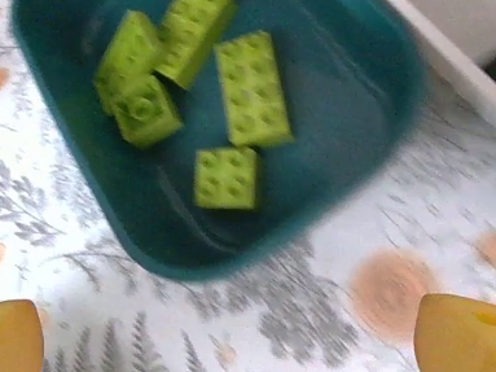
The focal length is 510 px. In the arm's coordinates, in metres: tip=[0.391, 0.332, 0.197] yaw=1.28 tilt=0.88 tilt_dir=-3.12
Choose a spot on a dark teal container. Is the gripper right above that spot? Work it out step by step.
Dark teal container: at (336, 28)
Spot straight below the gripper: (352, 330)
Offset right in the image ≈ 0.010 m, after correcting for the viewing angle (in raw pixels, the point is left of the landing spot)
Offset up in the image ≈ 0.161 m
Image right, in the arm's axes = (cos(yaw), sin(yaw)) = (cos(1.28), sin(1.28)) = (0.287, 0.958)
Image up, in the arm's axes = (-sin(yaw), cos(yaw)) = (-0.958, 0.287)
Move = offset right * image right + offset up * image up = 0.010 * (0.287, 0.958) + 0.161 * (-0.958, 0.287) = (-0.151, 0.056) m
New position = tip + move = (0.391, 0.332) + (-0.151, 0.056) = (0.240, 0.388) m
Length of the move = sqrt((-0.151)^2 + 0.056^2) = 0.161 m
Lined up (within 0.02 m)? 0.161 >= 0.02, so no
